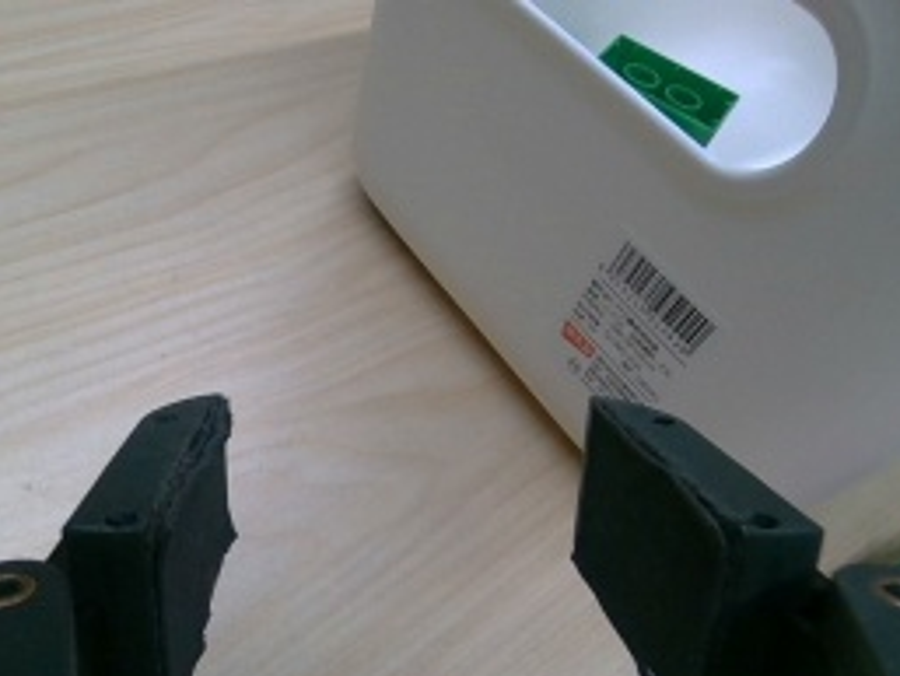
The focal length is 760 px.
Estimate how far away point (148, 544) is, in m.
0.072
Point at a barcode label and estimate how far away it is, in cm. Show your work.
Position in the image: (635, 271)
Opposite edges: (617, 256), (703, 343)
Size in the image = √((703 - 617)² + (343 - 256)²) = 122 px
Real size ≈ 2.4 cm
Distance = focal length · real size / size in the image = 760 · 2.4 / 122 = 15.0 cm
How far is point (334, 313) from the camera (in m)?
0.210
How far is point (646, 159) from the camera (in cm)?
13.6
